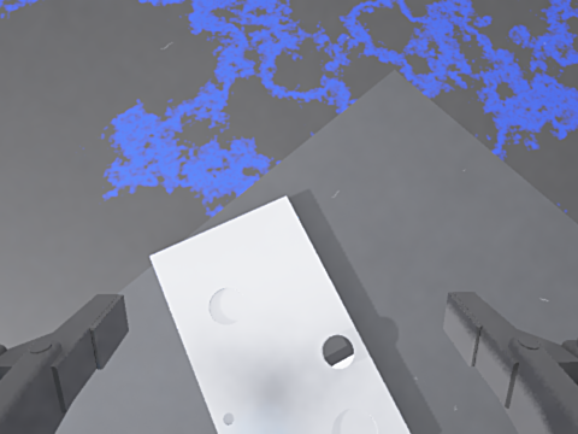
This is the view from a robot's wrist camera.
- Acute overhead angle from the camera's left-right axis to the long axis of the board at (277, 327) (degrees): 64 degrees
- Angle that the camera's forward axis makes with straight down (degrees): 19 degrees
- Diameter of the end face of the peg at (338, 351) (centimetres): 2 centimeters
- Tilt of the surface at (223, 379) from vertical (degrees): 90 degrees
